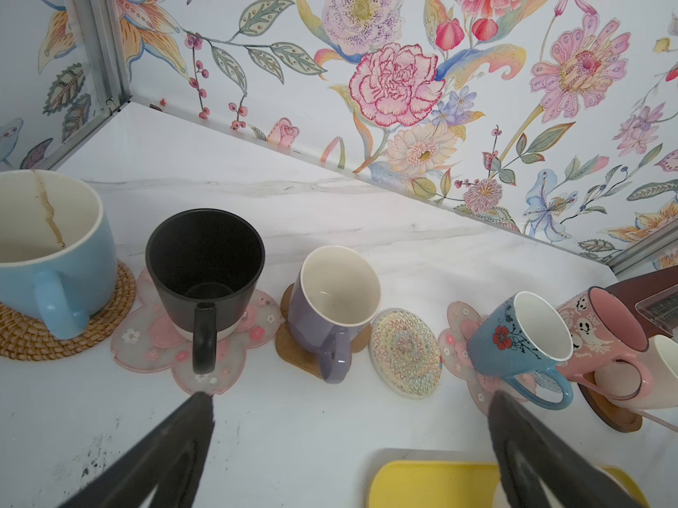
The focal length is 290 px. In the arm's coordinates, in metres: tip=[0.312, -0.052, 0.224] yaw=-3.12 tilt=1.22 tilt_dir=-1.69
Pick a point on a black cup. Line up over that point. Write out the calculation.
Black cup: pixel (204, 247)
Going straight down, the gripper lands at: (260, 480)
Gap right in the picture ≈ -0.095 m
Gap up in the picture ≈ 0.164 m
Picture right, in the arm's axes = (cos(yaw), sin(yaw)) = (cos(-3.12), sin(-3.12)) = (-1.000, -0.022)
Picture up, in the arm's axes = (-sin(yaw), cos(yaw)) = (0.022, -1.000)
Move = gap right · picture right + gap up · picture up = -0.095 · (-1.000, -0.022) + 0.164 · (0.022, -1.000) = (0.099, -0.162) m
Target = tip + move = (0.312, -0.052) + (0.099, -0.162) = (0.411, -0.214) m
Distance to move = √(0.099² + (-0.162)²) = 0.190 m
Lined up to begin with (within 0.02 m)? 0.190 ≥ 0.02, so no
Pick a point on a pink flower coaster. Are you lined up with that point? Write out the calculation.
Pink flower coaster: pixel (150, 348)
Going straight down, the gripper lands at: (260, 480)
Gap right in the picture ≈ -0.121 m
Gap up in the picture ≈ 0.091 m
Picture right, in the arm's axes = (cos(yaw), sin(yaw)) = (cos(-3.12), sin(-3.12)) = (-1.000, -0.022)
Picture up, in the arm's axes = (-sin(yaw), cos(yaw)) = (0.022, -1.000)
Move = gap right · picture right + gap up · picture up = -0.121 · (-1.000, -0.022) + 0.091 · (0.022, -1.000) = (0.123, -0.088) m
Target = tip + move = (0.312, -0.052) + (0.123, -0.088) = (0.435, -0.140) m
Distance to move = √(0.123² + (-0.088)²) = 0.151 m
Lined up (within 0.02 m)? 0.151 ≥ 0.02, so no
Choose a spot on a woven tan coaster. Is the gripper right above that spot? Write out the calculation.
Woven tan coaster: pixel (12, 334)
Going straight down, the gripper lands at: (260, 480)
Gap right in the picture ≈ -0.221 m
Gap up in the picture ≈ 0.087 m
Picture right, in the arm's axes = (cos(yaw), sin(yaw)) = (cos(-3.12), sin(-3.12)) = (-1.000, -0.022)
Picture up, in the arm's axes = (-sin(yaw), cos(yaw)) = (0.022, -1.000)
Move = gap right · picture right + gap up · picture up = -0.221 · (-1.000, -0.022) + 0.087 · (0.022, -1.000) = (0.223, -0.082) m
Target = tip + move = (0.312, -0.052) + (0.223, -0.082) = (0.535, -0.134) m
Distance to move = √(0.223² + (-0.082)²) = 0.238 m
Lined up (within 0.02 m)? 0.238 ≥ 0.02, so no
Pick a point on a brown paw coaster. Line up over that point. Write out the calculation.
Brown paw coaster: pixel (291, 352)
Going straight down, the gripper lands at: (260, 480)
Gap right in the picture ≈ 0.012 m
Gap up in the picture ≈ 0.106 m
Picture right, in the arm's axes = (cos(yaw), sin(yaw)) = (cos(-3.12), sin(-3.12)) = (-1.000, -0.022)
Picture up, in the arm's axes = (-sin(yaw), cos(yaw)) = (0.022, -1.000)
Move = gap right · picture right + gap up · picture up = 0.012 · (-1.000, -0.022) + 0.106 · (0.022, -1.000) = (-0.010, -0.106) m
Target = tip + move = (0.312, -0.052) + (-0.010, -0.106) = (0.302, -0.158) m
Distance to move = √((-0.010)² + (-0.106)²) = 0.106 m
Lined up to begin with (within 0.02 m)? 0.106 ≥ 0.02, so no
